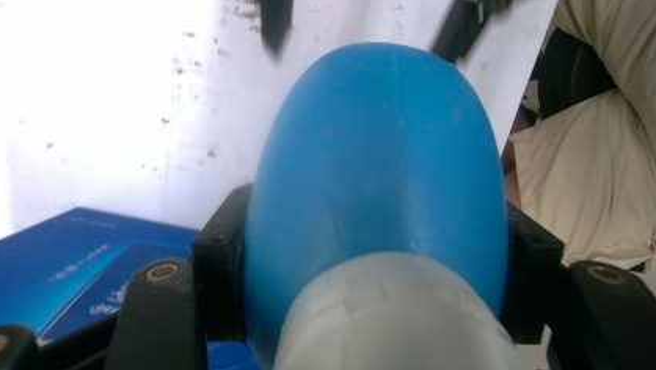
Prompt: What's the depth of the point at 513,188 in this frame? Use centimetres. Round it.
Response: 43 centimetres.

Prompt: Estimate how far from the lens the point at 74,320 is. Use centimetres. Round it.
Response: 20 centimetres.

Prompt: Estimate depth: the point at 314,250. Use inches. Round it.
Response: 3 inches.

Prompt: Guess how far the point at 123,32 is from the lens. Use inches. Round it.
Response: 11 inches.

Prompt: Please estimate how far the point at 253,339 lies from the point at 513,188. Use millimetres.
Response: 430 millimetres.

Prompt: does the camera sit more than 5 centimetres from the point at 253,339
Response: Yes.

